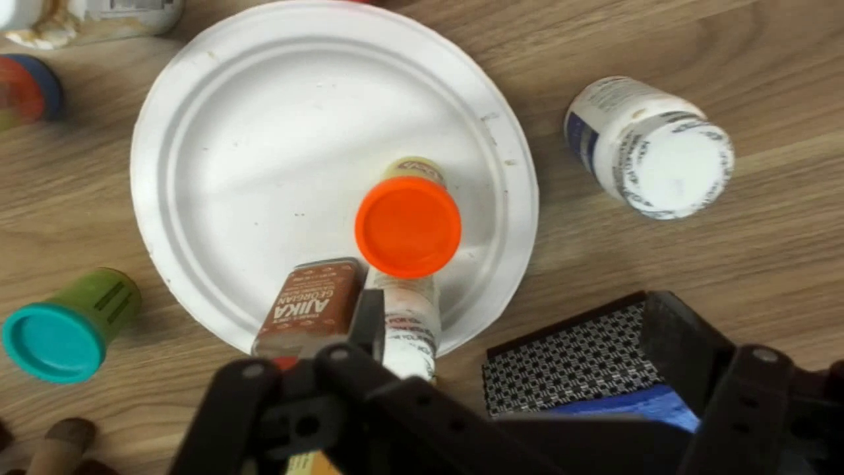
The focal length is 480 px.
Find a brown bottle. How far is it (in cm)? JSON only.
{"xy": [312, 311], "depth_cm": 24.2}
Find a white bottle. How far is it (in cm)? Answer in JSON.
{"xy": [657, 156], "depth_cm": 17.8}
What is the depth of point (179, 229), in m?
0.273
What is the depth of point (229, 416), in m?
0.093
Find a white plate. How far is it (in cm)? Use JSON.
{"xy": [318, 88], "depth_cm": 24.8}
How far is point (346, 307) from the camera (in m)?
0.247
